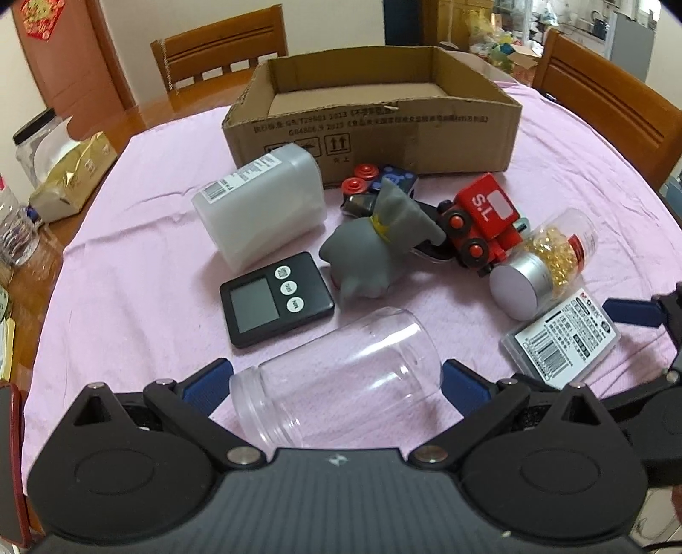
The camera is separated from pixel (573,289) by 18.8 cm.
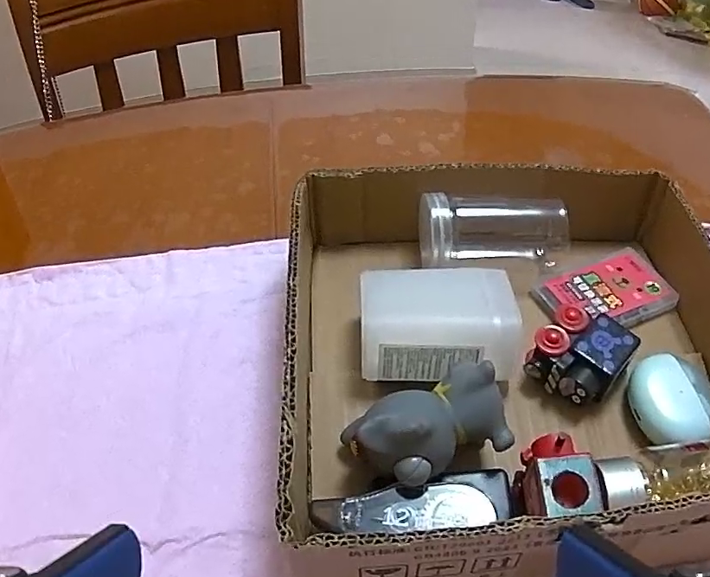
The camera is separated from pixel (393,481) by 30.1 cm.
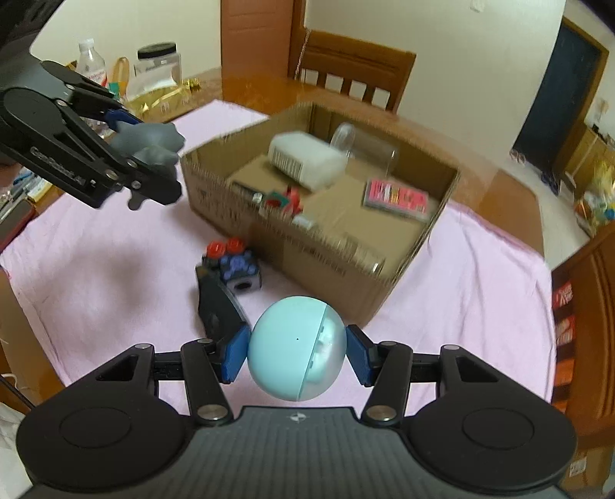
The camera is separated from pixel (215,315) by 23.3 cm.
